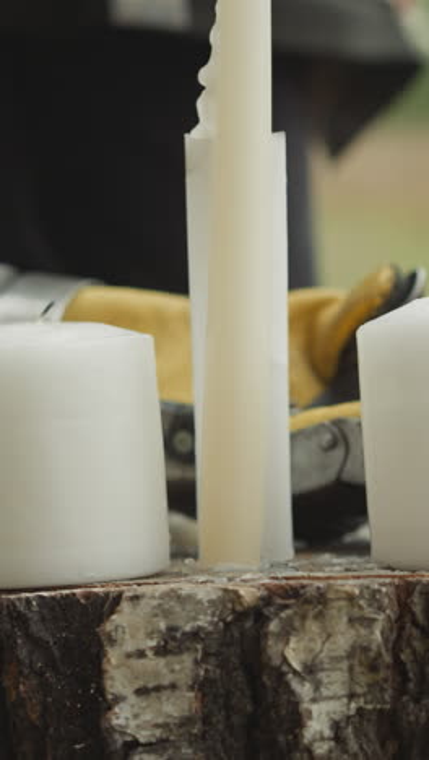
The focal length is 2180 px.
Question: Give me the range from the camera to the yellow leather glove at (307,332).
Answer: 46.2 in.

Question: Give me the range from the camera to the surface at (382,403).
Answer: 34.5 in.

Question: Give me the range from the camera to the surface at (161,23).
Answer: 58.2 in.

